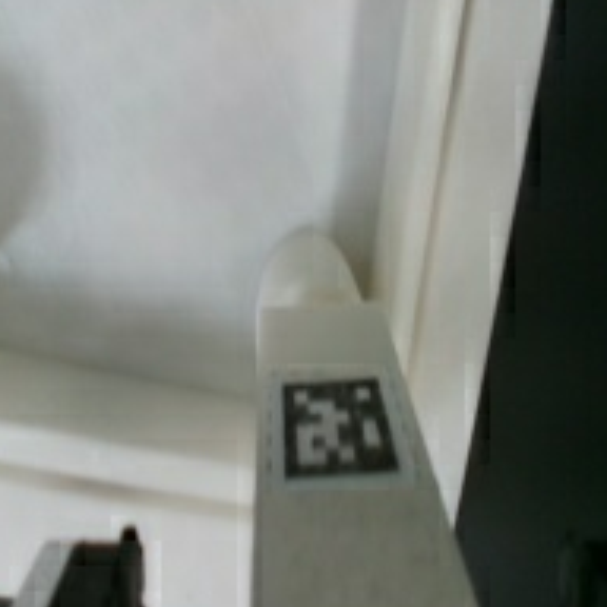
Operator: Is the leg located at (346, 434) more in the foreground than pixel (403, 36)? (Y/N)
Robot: Y
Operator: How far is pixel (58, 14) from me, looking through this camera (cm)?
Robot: 14 centimeters or so.
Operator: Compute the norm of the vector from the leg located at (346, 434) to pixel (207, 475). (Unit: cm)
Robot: They're about 6 centimeters apart.
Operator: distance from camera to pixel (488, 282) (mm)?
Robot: It's 136 millimeters away.
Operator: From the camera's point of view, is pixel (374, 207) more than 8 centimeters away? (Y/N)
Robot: Y
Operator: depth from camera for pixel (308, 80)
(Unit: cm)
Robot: About 15 centimeters.
